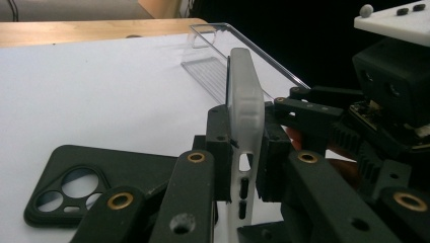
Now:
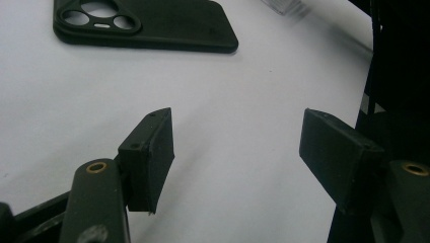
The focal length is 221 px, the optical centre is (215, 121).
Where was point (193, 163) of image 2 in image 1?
out of view
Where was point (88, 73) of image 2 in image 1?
out of view
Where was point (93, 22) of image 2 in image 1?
[64, 206]
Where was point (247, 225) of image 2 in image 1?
out of view
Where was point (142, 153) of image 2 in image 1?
on the gripper
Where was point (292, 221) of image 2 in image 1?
out of view
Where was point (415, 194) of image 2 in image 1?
on the gripper
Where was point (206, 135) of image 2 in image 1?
out of view
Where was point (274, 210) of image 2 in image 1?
out of view
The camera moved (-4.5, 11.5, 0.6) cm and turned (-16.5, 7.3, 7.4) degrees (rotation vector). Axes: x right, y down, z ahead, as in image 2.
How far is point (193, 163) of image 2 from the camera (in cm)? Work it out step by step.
Same point in image 1: out of view, so can't triangulate
Estimated depth ~ 15.9 cm
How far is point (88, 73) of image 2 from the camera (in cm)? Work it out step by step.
Same point in image 1: out of view, so can't triangulate
Estimated depth ~ 16.5 cm
